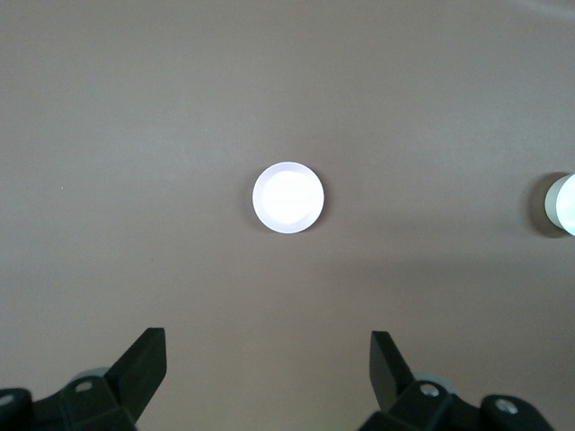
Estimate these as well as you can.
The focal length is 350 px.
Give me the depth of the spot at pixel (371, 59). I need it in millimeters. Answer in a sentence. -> It's roughly 599 mm from the lens.
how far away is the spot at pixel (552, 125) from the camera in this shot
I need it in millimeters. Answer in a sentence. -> I'd say 605 mm.
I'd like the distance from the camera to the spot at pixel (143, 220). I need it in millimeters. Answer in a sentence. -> That's 638 mm.
